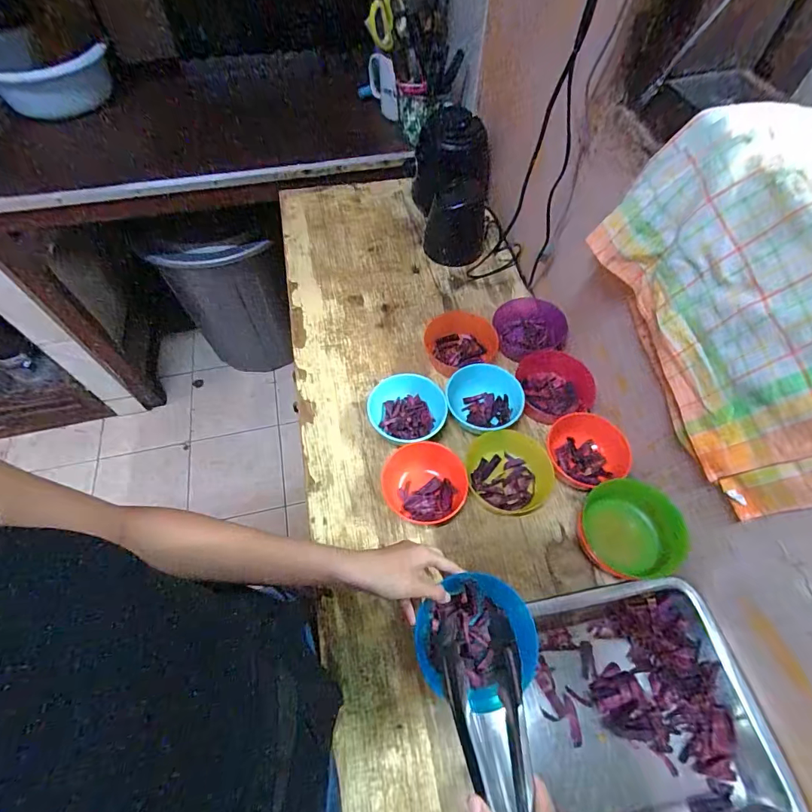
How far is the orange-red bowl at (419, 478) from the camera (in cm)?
58.0
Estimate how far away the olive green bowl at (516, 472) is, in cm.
59.3
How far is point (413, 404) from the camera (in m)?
0.602
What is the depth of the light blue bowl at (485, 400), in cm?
63.7
